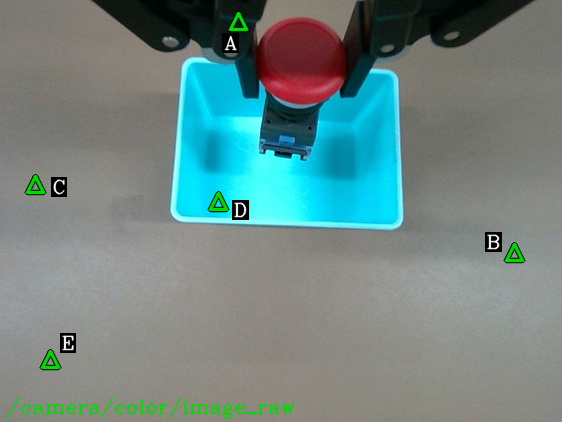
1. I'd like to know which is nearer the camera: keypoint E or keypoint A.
Keypoint A.
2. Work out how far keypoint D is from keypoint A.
0.201 metres.
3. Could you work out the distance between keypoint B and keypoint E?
0.385 metres.
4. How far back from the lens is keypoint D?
0.285 metres.
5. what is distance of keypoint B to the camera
0.292 metres.
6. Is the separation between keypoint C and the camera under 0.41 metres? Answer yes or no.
Yes.
